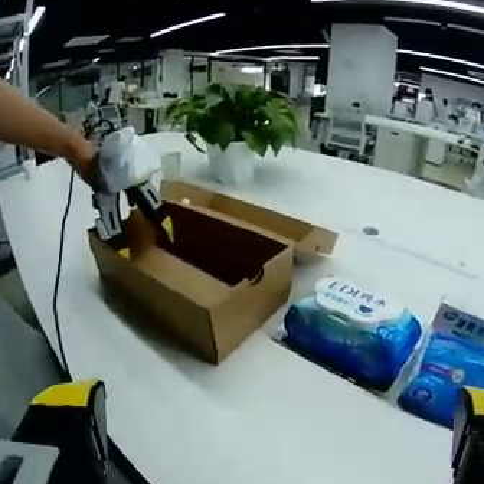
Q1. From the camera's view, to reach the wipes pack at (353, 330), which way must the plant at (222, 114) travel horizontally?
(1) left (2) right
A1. 2

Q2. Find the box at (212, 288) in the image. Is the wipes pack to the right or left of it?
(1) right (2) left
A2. 1

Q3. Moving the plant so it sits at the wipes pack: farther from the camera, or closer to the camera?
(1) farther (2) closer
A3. 2

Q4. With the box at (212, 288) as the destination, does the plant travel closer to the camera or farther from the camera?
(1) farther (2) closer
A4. 2

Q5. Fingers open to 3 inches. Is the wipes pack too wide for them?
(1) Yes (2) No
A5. 1

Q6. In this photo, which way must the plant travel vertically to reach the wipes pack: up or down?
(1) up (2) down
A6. 2

